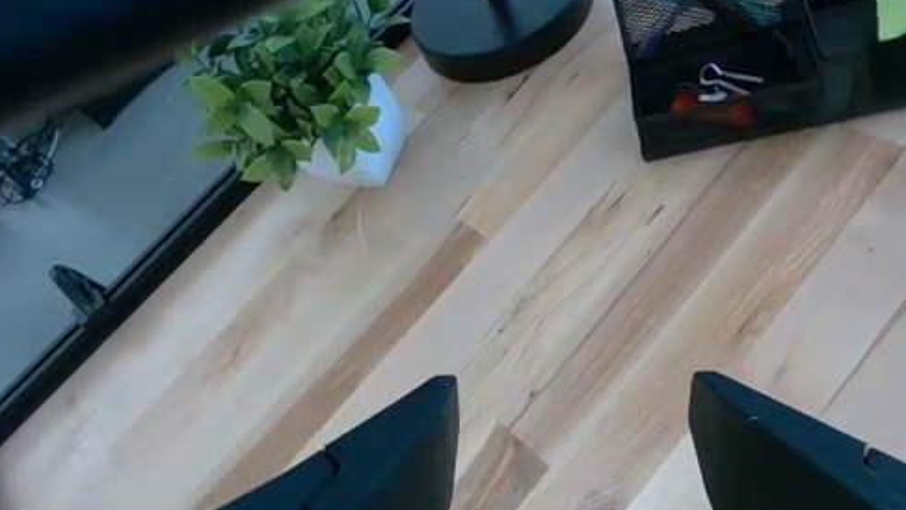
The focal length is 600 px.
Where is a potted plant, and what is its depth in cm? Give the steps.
Pixel: (296, 95)
Opposite edges: (192, 88), (384, 81)
Apparent size = √((384 - 192)² + (88 - 81)²) = 192 px
Actual size ≈ 12.3 cm
Depth = focal length × actual size / apparent size = 600 × 12.3 / 192 = 38.4 cm
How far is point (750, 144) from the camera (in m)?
0.371
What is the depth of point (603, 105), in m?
0.426
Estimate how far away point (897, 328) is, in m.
0.293
